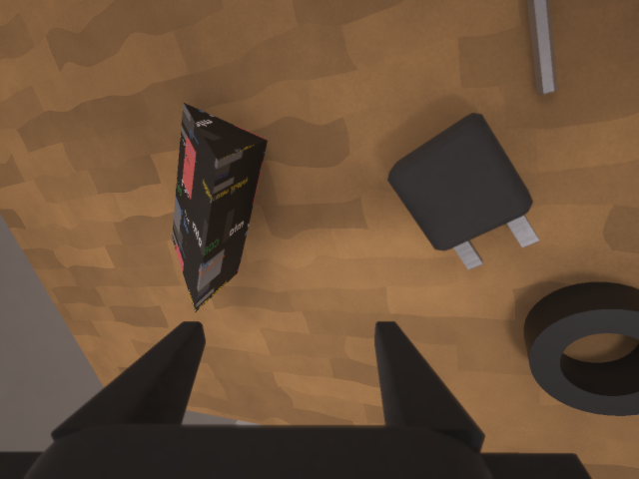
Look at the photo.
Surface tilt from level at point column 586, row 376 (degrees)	90
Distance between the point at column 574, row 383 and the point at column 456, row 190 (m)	0.101
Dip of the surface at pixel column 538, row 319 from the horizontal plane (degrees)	90
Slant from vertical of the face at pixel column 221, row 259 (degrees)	0
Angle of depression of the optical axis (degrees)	56
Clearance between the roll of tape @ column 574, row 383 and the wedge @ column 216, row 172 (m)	0.143
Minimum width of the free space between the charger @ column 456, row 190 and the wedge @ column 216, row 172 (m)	0.062
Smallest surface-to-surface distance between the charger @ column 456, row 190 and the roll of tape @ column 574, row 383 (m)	0.031
